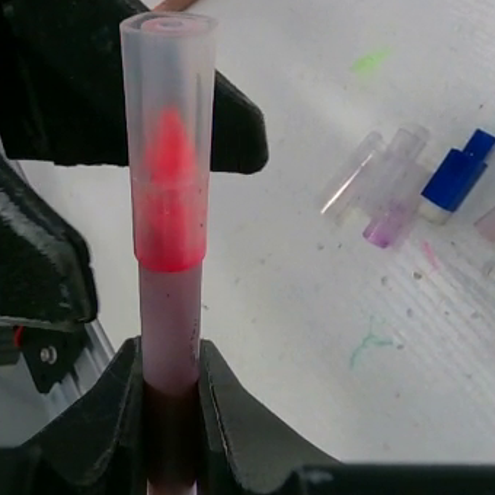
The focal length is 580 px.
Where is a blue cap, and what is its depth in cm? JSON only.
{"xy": [462, 168], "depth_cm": 22.3}
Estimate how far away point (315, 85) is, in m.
0.29
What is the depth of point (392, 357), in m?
0.25
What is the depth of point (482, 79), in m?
0.23
